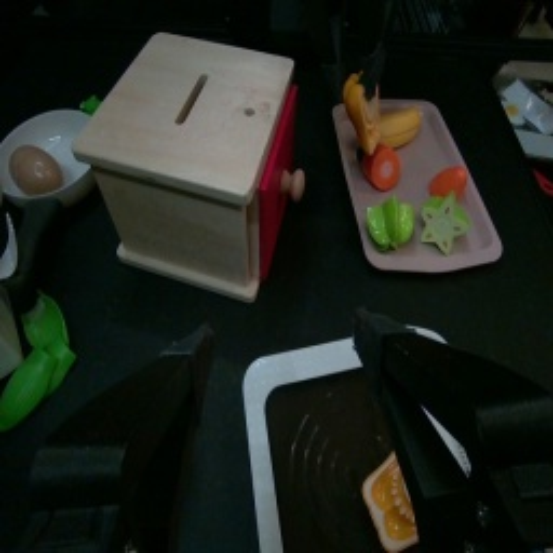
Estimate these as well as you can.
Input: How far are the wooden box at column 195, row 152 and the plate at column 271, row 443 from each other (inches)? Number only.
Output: 7.4
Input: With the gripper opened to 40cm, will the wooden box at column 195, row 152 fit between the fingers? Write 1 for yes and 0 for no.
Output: 1
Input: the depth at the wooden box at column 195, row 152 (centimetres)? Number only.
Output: 26.9
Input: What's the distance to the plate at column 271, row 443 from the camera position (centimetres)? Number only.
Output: 27.9
